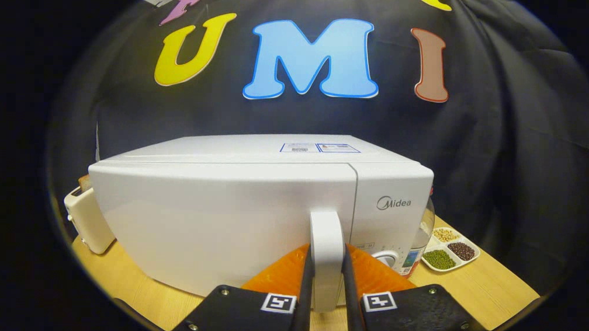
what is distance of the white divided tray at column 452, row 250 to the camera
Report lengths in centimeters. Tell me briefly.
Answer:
Around 24.4 cm.
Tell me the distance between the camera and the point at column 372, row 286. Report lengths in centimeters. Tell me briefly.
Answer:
Around 7.4 cm.
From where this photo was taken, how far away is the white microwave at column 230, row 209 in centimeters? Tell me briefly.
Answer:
12.5 cm from the camera.
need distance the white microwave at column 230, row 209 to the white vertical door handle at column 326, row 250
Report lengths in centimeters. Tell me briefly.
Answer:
~7.1 cm
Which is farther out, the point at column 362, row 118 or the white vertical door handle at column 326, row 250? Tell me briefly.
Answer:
Farther: the point at column 362, row 118
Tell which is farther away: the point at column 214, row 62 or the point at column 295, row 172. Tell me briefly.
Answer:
Farther: the point at column 214, row 62
